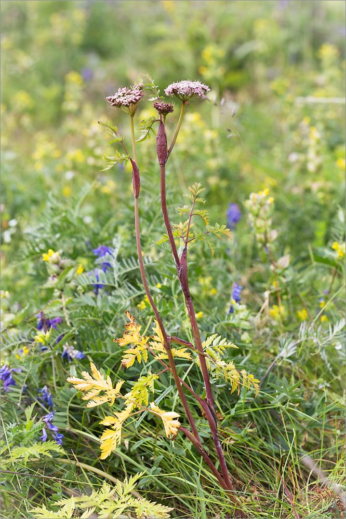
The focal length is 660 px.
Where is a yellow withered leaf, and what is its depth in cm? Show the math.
Location: (96, 387)
Endpoints: (68, 377), (120, 396)
Size in the image = √((120 − 68)² + (396 − 377)²) = 55 px
True size ≈ 5.6 cm
Depth = focal length × true size ÷ size in the image = 660 × 5.6 ÷ 55 = 67.2 cm
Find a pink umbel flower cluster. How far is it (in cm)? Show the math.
Location: (187, 89)
Endpoints: (164, 90), (210, 89)
Size in the image = √((210 − 164)² + (90 − 89)²) = 46 px
True size ≈ 4.3 cm
Depth = focal length × true size ÷ size in the image = 660 × 4.3 ÷ 46 = 61.7 cm
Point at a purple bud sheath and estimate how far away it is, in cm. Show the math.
Location: (161, 144)
Endpoints: (161, 121), (162, 165)
Size in the image = √((162 − 161)² + (165 − 121)²) = 44 px
True size ≈ 4.3 cm
Depth = focal length × true size ÷ size in the image = 660 × 4.3 ÷ 44 = 64.5 cm
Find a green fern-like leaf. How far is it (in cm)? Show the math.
Location: (36, 451)
Endpoints: (3, 460), (61, 447)
Size in the image = √((61 − 3)² + (460 − 447)²) = 59 px
True size ≈ 6.5 cm
Depth = focal length × true size ÷ size in the image = 660 × 6.5 ÷ 59 = 72.7 cm
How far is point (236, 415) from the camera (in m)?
0.801
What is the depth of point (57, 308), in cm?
87.8
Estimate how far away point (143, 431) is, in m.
0.796
